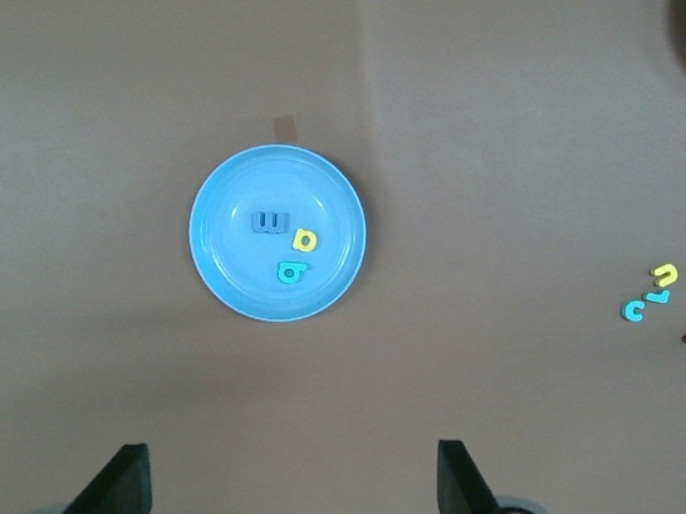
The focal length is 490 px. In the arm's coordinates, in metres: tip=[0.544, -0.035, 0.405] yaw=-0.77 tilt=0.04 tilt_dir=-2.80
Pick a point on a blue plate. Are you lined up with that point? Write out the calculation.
Blue plate: at (277, 223)
Spot straight below the gripper: (324, 276)
Error right in the image ~ -0.053 m
Error up in the image ~ 0.062 m
Image right, in the arm's axes = (cos(yaw), sin(yaw)) = (cos(-0.77), sin(-0.77)) = (0.718, -0.696)
Image up, in the arm's axes = (-sin(yaw), cos(yaw)) = (0.696, 0.718)
Move = error right * image right + error up * image up = -0.053 * (0.718, -0.696) + 0.062 * (0.696, 0.718) = (0.005, 0.081) m
New position = tip + move = (0.544, -0.035) + (0.005, 0.081) = (0.549, 0.046) m
Distance to move = sqrt(0.005**2 + 0.081**2) = 0.081 m
Lined up (within 0.02 m)? 0.081 >= 0.02, so no
